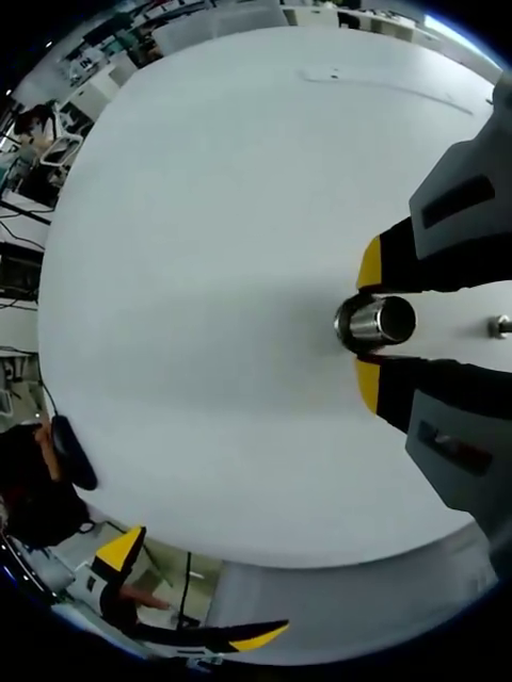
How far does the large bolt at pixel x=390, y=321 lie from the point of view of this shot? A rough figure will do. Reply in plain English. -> Its depth is about 0.07 m.
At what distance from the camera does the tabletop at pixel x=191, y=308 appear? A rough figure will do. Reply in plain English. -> It's 0.16 m away.
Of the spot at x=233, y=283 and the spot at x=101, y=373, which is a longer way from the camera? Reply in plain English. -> The spot at x=101, y=373 is farther.
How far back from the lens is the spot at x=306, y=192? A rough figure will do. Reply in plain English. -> About 0.14 m from the camera.
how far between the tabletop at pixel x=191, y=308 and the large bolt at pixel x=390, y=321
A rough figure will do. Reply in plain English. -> Around 0.13 m.
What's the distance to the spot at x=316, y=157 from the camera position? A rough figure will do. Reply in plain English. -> I'd estimate 0.14 m.
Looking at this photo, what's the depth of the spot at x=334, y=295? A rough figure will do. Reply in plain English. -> Maybe 0.14 m.
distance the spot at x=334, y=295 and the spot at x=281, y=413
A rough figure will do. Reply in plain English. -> Approximately 0.09 m.
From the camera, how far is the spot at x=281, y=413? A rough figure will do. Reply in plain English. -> The spot at x=281, y=413 sits about 0.15 m away.
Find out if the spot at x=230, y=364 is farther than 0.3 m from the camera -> no
